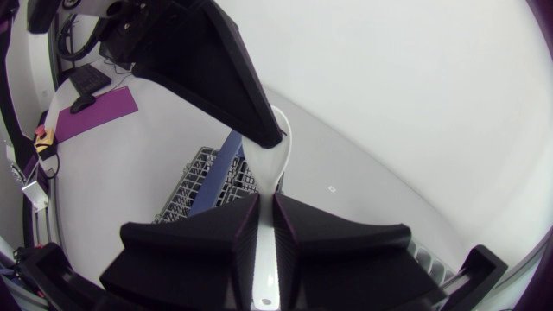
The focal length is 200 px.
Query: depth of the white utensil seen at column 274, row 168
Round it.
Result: 11 cm
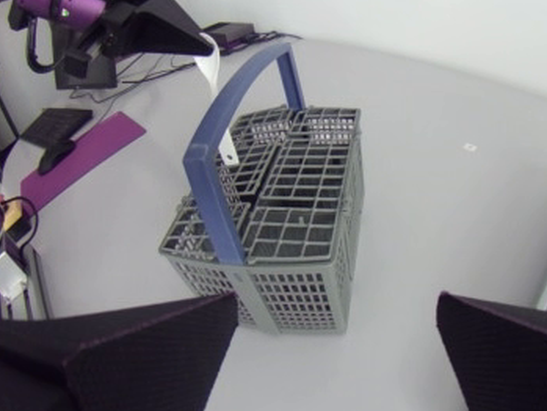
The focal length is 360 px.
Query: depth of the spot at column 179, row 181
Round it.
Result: 58 cm
